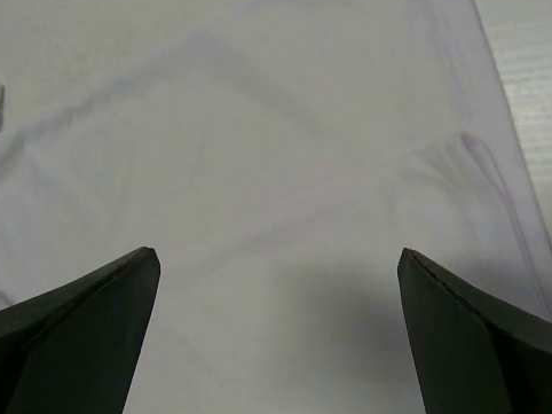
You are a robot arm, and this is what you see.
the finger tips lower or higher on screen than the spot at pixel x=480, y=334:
higher
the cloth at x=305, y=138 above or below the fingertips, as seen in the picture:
above
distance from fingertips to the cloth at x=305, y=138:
0.098 m
